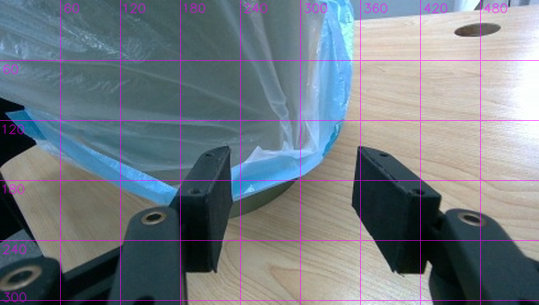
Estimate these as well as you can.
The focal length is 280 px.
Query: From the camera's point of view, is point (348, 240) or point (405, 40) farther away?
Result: point (405, 40)
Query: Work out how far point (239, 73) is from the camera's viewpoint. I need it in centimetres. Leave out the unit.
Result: 14.9
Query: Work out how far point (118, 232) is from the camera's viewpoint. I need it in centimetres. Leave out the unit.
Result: 24.5
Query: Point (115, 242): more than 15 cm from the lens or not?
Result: Yep
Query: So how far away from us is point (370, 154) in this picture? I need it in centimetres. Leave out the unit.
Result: 9.6
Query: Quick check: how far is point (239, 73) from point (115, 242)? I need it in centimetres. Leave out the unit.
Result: 18.8
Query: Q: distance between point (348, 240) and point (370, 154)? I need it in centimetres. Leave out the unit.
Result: 10.2
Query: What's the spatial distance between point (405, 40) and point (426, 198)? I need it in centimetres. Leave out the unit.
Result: 41.0
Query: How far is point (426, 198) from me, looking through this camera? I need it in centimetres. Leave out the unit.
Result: 7.1
